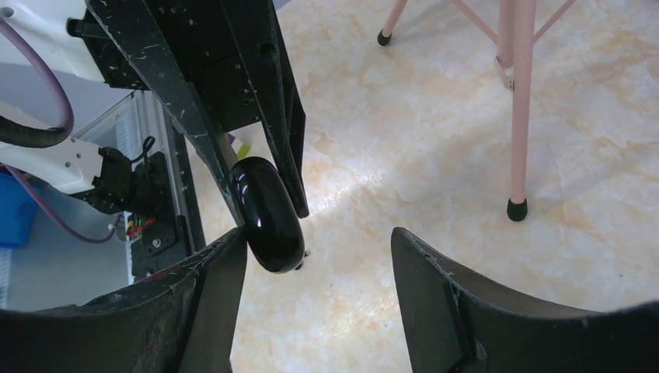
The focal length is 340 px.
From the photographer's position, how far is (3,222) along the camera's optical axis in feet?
2.282

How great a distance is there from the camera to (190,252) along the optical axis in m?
0.554

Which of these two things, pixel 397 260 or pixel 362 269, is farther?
pixel 362 269

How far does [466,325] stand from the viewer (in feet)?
0.237

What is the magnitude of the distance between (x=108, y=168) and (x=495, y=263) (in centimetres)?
53.8

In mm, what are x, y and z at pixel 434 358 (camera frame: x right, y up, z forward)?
(29, -47, 93)

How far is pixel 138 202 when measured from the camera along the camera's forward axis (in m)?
0.555

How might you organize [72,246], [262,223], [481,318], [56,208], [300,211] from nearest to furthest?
[481,318]
[262,223]
[300,211]
[72,246]
[56,208]

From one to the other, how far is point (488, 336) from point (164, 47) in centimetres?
15.9

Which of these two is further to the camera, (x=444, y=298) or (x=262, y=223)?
(x=262, y=223)

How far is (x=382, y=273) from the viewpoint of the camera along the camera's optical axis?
1.355 feet

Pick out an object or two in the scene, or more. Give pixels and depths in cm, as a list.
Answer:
- case (267, 214): 13.9 cm

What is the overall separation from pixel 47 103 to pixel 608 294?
982mm

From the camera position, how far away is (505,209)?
1.247 feet

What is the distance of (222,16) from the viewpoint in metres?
0.157

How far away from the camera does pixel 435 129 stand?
443 mm

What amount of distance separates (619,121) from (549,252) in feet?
0.538

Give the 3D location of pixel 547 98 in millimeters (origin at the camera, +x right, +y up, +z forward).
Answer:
(261, 108, 399)
